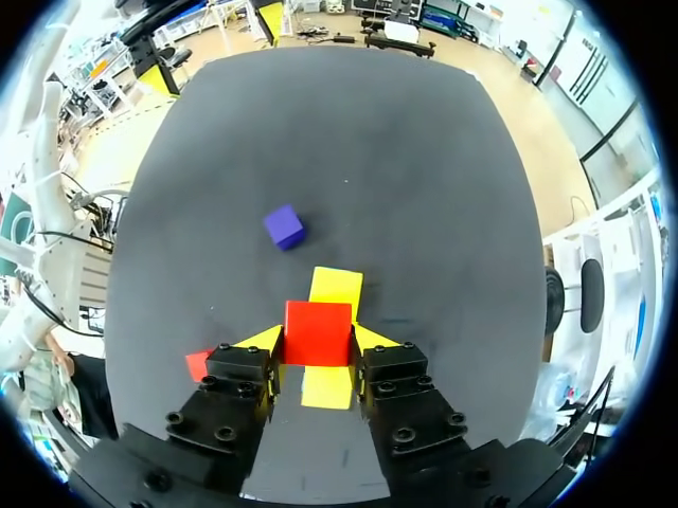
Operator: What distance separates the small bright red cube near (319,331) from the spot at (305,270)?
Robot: Approximately 12.7 cm.
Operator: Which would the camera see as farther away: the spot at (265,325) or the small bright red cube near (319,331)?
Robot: That would be the spot at (265,325).
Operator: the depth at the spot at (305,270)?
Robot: Depth: 22.6 cm.
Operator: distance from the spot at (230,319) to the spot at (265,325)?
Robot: Estimated: 4.0 cm.
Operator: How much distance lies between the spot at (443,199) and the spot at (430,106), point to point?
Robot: Somewhere around 18.2 cm.
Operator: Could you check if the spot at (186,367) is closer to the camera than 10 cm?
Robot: no
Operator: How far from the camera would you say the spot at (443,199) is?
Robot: Its depth is about 24.2 cm.
